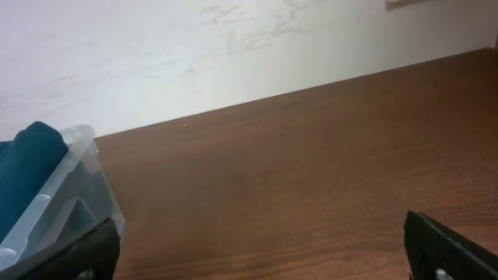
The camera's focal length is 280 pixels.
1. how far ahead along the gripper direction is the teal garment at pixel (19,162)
Something like 4.6 inches.
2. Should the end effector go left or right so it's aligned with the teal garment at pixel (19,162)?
That's left.
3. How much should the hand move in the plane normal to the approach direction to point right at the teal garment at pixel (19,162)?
Go 7.3 inches left and 1.7 inches down.
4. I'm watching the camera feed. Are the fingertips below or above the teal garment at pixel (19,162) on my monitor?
The fingertips appear below the teal garment at pixel (19,162) in the image.
